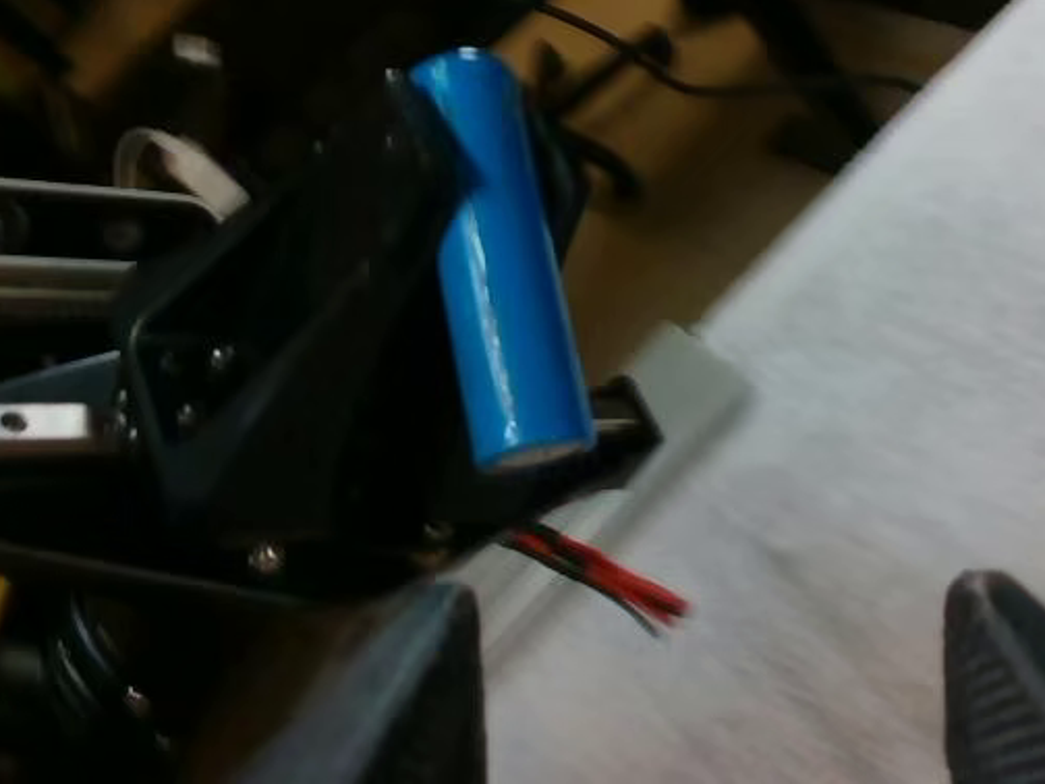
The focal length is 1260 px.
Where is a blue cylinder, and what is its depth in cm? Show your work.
Position in the image: (517, 364)
Endpoints: (456, 52), (537, 461)
Span in pixels = sqrt((537 - 456)**2 + (461 - 52)**2) = 417 px
Physical span ~ 6.3 cm
Distance = focal length * physical span / span in pixels = 1260 * 6.3 / 417 = 19.0 cm
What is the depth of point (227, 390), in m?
0.207
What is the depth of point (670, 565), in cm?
62.5
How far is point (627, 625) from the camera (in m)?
0.617
